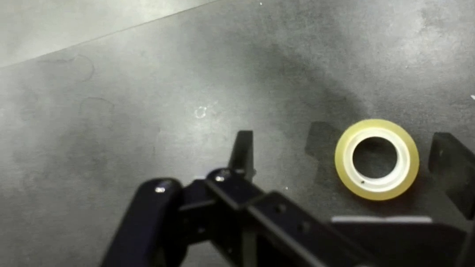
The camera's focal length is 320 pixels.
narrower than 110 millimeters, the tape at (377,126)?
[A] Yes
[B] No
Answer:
A
